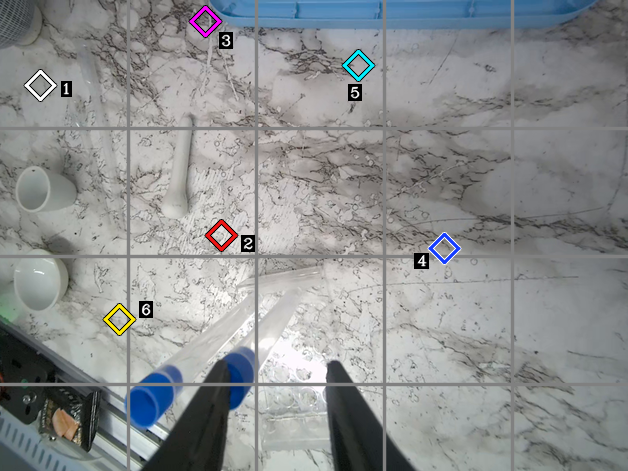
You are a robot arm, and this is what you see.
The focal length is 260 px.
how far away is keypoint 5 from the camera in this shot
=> 0.248 m
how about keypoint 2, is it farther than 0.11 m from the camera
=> yes
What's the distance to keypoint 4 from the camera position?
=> 0.248 m
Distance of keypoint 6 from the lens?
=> 0.270 m
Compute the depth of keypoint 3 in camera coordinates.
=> 0.256 m
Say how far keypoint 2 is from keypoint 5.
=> 0.201 m
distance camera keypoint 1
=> 0.271 m
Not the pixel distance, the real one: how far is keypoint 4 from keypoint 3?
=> 0.315 m
